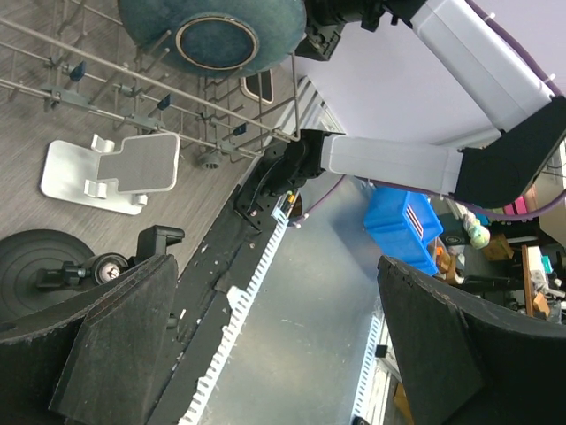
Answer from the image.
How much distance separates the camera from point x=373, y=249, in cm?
About 87.4 cm.
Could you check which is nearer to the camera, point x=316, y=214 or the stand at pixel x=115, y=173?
The stand at pixel x=115, y=173.
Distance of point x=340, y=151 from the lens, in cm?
About 49.9 cm.
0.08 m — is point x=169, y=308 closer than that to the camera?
No.
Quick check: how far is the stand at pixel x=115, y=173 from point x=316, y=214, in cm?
About 43.8 cm.
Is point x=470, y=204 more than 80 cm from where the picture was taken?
No.
